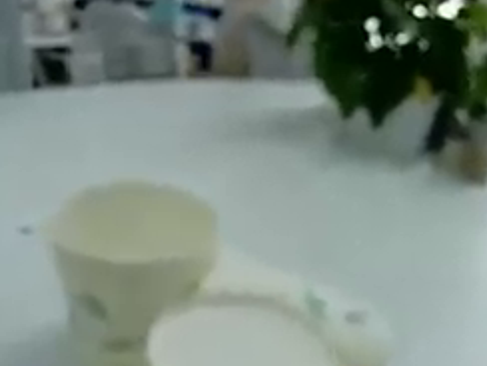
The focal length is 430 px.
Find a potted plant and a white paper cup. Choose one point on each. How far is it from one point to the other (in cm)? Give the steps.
Potted plant: at (394, 53), depth ≈ 52.9 cm
White paper cup: at (132, 243), depth ≈ 17.1 cm
Gap across the image ≈ 36.5 cm
Depth gap = 52.9 − 17.1 = 35.8 cm
Straight-line distance = √(gap across the image² + depth gap²) = √(36.5² + 35.8²) = 51.1 cm
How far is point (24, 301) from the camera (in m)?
0.239
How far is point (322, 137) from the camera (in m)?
0.705
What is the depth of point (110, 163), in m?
0.471
